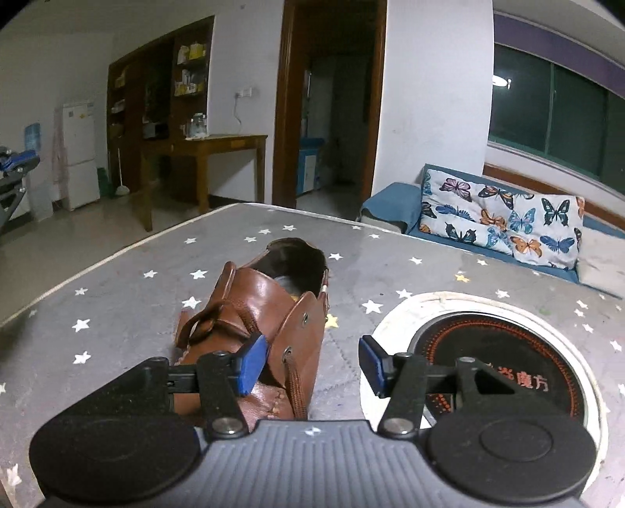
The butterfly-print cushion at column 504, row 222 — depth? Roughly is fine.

Depth: 58 in.

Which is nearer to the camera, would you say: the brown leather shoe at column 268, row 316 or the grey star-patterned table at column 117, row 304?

The brown leather shoe.

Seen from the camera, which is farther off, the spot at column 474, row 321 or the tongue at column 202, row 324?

Probably the spot at column 474, row 321.

